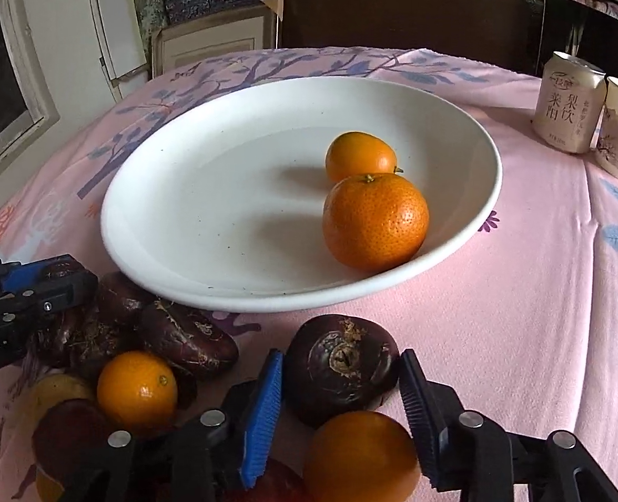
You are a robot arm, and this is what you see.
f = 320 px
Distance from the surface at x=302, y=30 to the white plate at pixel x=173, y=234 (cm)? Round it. 109 cm
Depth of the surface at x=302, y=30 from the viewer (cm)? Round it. 96 cm
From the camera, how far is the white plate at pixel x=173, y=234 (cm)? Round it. 19 cm
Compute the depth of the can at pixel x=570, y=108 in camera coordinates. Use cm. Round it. 19 cm
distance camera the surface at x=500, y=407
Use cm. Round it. 10 cm
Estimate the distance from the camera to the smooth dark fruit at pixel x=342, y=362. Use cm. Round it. 10 cm
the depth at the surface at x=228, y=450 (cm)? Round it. 7 cm
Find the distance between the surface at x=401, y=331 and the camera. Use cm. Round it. 14 cm
